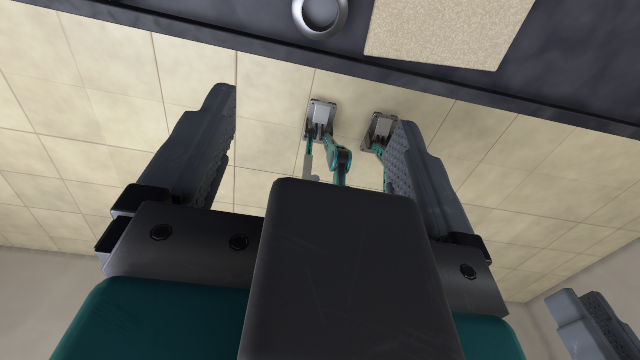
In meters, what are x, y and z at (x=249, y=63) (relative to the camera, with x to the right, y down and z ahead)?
(-0.269, -0.445, 1.078)

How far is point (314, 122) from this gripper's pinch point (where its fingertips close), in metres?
1.067

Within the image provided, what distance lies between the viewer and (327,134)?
3.564ft

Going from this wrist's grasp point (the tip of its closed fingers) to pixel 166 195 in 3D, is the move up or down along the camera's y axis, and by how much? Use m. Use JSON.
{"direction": "down", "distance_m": 0.035}

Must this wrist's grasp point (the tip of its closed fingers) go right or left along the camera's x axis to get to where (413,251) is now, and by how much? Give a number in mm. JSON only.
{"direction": "right", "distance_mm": 19}

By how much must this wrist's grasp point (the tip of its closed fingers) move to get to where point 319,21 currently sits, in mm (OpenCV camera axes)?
(2, -136, 142)

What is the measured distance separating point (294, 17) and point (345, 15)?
5.1 cm

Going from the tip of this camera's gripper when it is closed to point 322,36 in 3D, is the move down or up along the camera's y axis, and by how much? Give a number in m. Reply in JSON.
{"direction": "up", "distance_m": 0.119}

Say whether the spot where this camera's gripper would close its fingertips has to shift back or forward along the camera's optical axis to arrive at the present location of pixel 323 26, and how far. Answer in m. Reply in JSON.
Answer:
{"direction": "forward", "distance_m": 0.145}

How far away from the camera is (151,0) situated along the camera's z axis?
28.9cm

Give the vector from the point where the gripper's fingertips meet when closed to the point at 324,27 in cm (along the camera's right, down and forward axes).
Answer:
(0.7, -13.0, 14.2)

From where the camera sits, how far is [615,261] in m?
1.954

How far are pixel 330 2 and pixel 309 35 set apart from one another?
3.7 centimetres

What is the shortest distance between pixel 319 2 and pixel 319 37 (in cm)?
3.2

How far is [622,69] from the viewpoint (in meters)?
0.336

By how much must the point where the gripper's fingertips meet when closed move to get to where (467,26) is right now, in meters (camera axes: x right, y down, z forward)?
(0.159, -0.133, 0.144)

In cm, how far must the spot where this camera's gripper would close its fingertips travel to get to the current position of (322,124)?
106.6

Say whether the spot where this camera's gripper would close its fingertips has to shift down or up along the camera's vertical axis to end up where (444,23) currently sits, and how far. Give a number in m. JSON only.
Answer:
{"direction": "up", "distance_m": 0.135}

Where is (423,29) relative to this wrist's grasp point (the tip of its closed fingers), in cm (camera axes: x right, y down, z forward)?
(11.3, -13.1, 14.6)

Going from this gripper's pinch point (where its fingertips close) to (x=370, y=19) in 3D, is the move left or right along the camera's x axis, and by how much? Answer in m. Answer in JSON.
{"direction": "right", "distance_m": 0.056}
